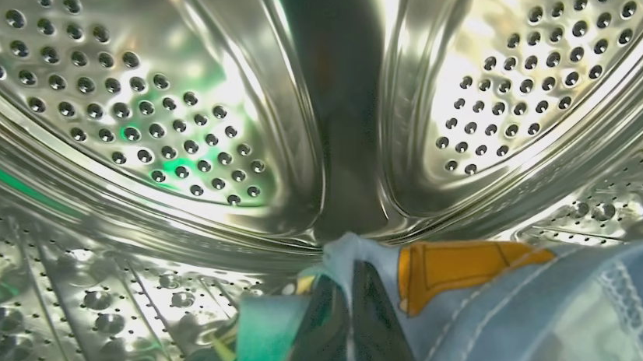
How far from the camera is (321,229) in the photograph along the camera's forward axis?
31.2cm

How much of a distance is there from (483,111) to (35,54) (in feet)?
0.948

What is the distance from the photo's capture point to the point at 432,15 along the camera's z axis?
207 millimetres

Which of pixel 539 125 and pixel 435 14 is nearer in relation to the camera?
pixel 435 14

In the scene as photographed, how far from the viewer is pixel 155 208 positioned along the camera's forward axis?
29.9 cm

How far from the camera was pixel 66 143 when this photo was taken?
27.6 cm

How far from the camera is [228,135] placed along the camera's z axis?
10.91 inches

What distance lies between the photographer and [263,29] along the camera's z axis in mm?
216

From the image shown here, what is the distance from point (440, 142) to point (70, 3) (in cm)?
24.3

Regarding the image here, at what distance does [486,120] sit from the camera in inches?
10.69

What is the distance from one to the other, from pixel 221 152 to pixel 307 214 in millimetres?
79

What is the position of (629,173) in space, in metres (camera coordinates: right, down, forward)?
(0.207, -0.005, 0.236)

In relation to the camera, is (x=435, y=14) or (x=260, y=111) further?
(x=260, y=111)

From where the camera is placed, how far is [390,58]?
0.220m

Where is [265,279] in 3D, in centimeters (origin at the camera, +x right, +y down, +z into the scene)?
(-4.3, 7.7, 29.6)

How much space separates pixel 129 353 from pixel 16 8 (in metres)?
0.206
